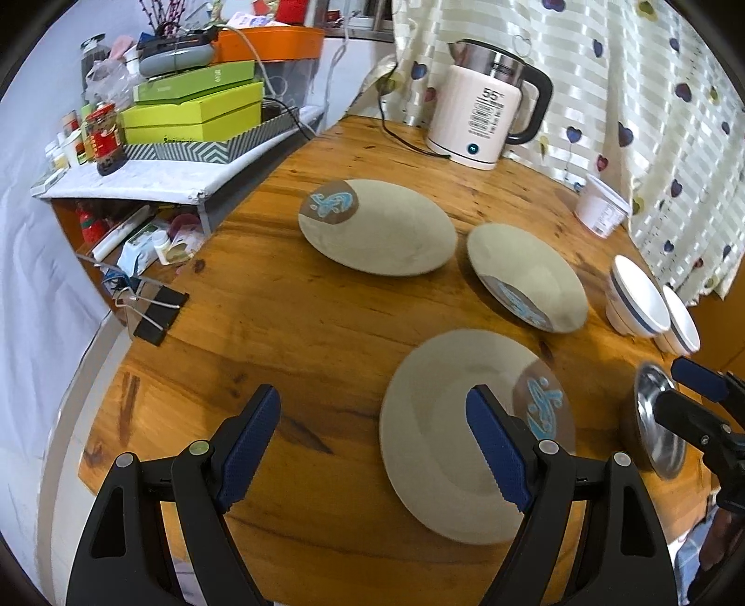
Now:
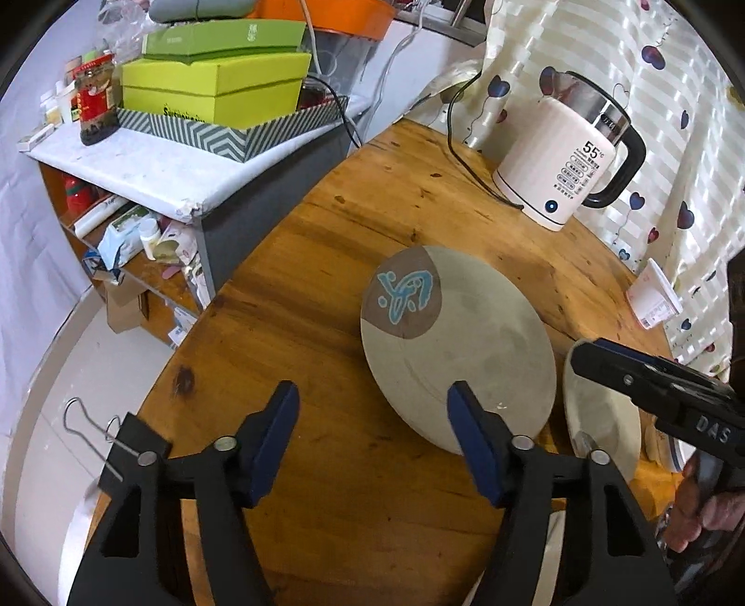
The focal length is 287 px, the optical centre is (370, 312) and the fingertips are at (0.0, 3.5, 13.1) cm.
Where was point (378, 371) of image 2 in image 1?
[313, 240]
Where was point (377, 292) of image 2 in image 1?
[310, 202]
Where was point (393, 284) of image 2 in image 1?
[321, 199]
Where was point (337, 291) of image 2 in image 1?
[291, 213]
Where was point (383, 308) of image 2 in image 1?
[314, 210]
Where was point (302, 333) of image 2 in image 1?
[268, 234]
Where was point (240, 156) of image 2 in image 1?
[226, 159]
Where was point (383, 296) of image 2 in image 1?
[314, 204]
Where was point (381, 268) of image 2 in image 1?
[313, 193]
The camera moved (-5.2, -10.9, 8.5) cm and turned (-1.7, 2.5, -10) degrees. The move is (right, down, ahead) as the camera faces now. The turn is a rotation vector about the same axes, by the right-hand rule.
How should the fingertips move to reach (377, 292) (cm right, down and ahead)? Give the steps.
Same point in image 1: (310, 202)
Lens distortion: too large to triangulate
Depth ≈ 16.6 cm
Right of the camera = (x - centre x) * depth / focal length = (377 - 370) * 16.6 / 287 = 0.4 cm
Down from the camera = (y - centre y) * depth / focal length = (292 - 312) * 16.6 / 287 = -1.2 cm
Offset = (right, down, depth) - fingertips = (0.4, -1.2, 16.6) - (0.0, 3.5, 13.1) = (0.4, -4.7, 3.5) cm
Is that point where the fingertips would close? no
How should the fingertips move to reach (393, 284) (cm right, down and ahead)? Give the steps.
Same point in image 1: (321, 199)
Lens distortion: too large to triangulate
Depth ≈ 17.5 cm
Right of the camera = (x - centre x) * depth / focal length = (393 - 370) * 17.5 / 287 = 1.4 cm
Down from the camera = (y - centre y) * depth / focal length = (284 - 312) * 17.5 / 287 = -1.7 cm
Offset = (right, down, depth) - fingertips = (1.4, -1.7, 17.5) - (0.0, 3.5, 13.1) = (1.4, -5.2, 4.4) cm
Is that point where the fingertips would close? no
